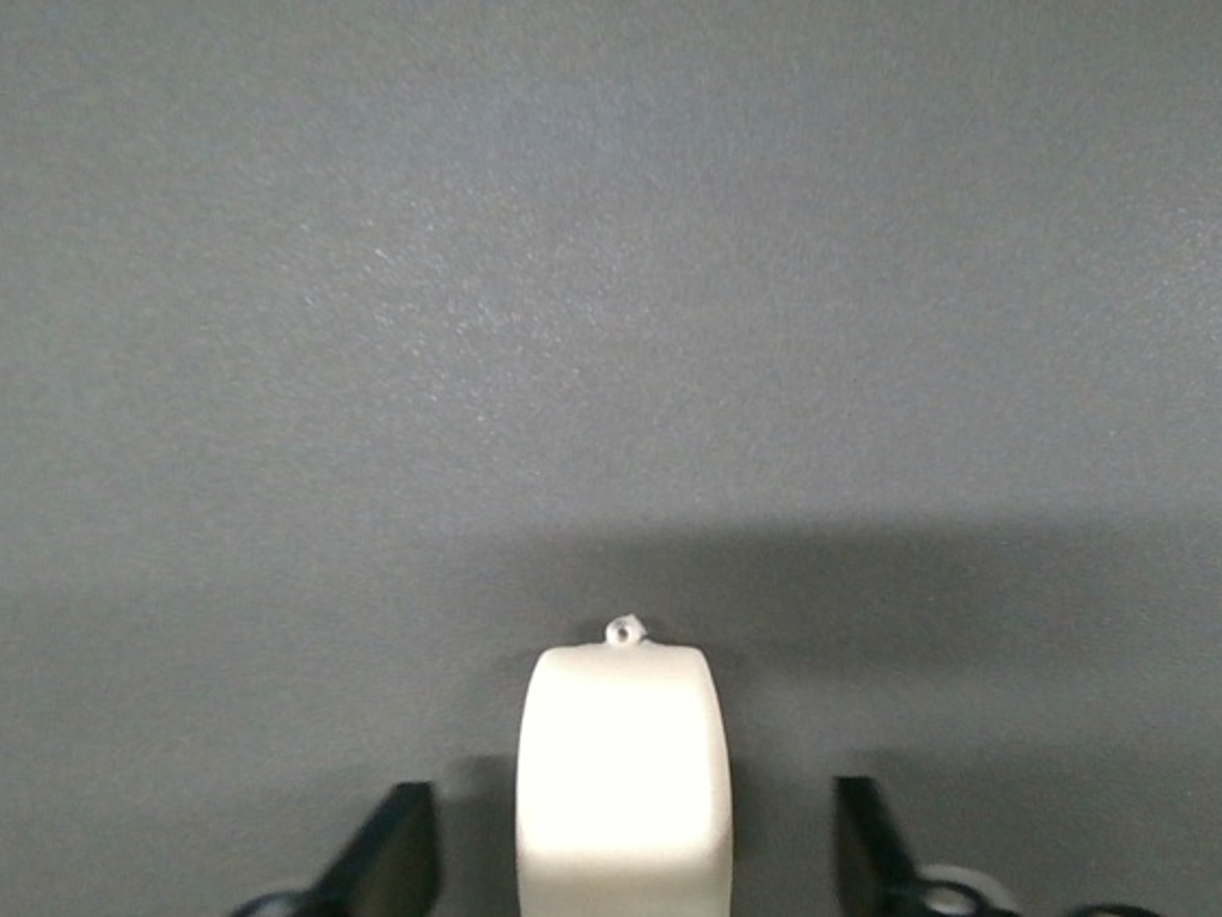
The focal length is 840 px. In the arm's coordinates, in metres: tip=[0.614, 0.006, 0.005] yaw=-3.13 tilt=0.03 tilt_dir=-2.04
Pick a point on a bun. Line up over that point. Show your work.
Bun: at (625, 811)
Going straight down, the gripper lands at: (638, 847)
Offset right in the picture ≈ -0.001 m
Offset up in the picture ≈ 0.019 m
Picture right, in the arm's axes = (cos(yaw), sin(yaw)) = (cos(-3.13), sin(-3.13)) = (-1.000, -0.012)
Picture up, in the arm's axes = (-sin(yaw), cos(yaw)) = (0.012, -1.000)
Move = offset right × picture right + offset up × picture up = -0.001 × (-1.000, -0.012) + 0.019 × (0.012, -1.000) = (0.001, -0.019) m
Goal = tip + move = (0.614, 0.006) + (0.001, -0.019) = (0.615, -0.013) m
Length of the move = √(0.001² + (-0.019)²) = 0.019 m
Lined up already (within 0.02 m)? 0.019 < 0.02, so yes
